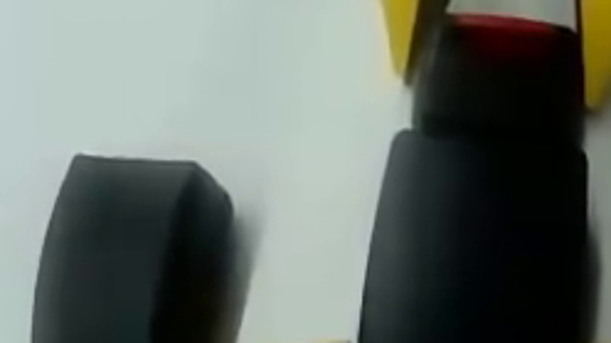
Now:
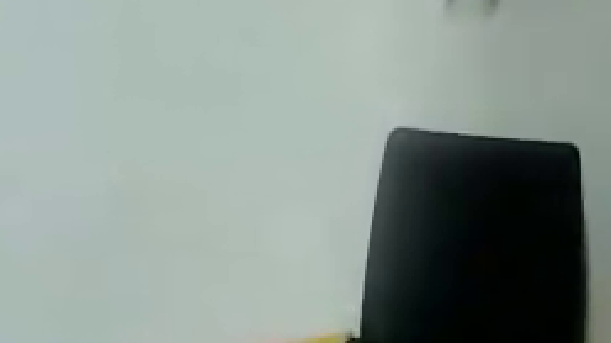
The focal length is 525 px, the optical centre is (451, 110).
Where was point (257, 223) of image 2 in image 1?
[45, 202]
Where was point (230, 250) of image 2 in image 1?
[24, 221]
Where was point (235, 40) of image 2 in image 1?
[79, 53]
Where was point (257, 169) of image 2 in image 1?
[57, 159]
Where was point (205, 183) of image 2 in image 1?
[25, 169]
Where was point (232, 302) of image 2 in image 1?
[15, 260]
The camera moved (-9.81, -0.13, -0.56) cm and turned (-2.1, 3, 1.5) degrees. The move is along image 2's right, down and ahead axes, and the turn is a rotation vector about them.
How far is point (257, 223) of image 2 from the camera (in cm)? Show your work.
In image 1: (45, 202)
Lens distortion: too large to triangulate
Depth ≈ 14.7 cm
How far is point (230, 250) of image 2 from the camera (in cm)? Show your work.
In image 1: (24, 221)
Lens distortion: too large to triangulate
Depth ≈ 14.1 cm
